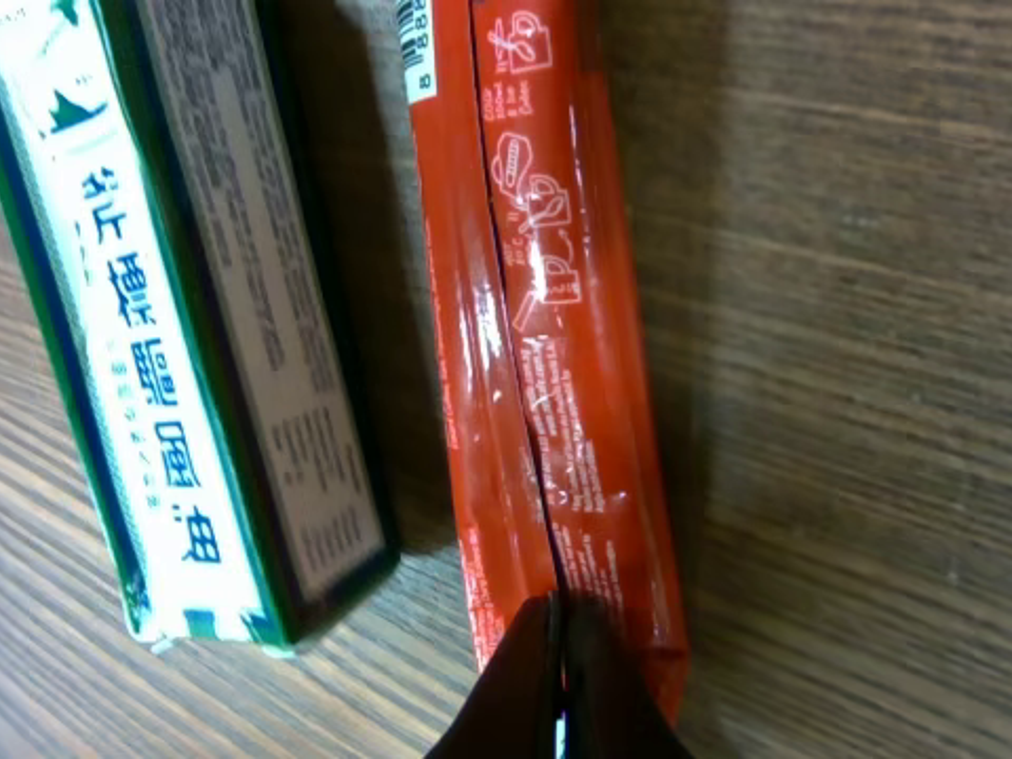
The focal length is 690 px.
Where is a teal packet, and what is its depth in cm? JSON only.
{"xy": [121, 93], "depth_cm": 7.7}
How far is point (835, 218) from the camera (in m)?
0.073
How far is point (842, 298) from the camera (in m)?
0.075
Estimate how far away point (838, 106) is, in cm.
7.1
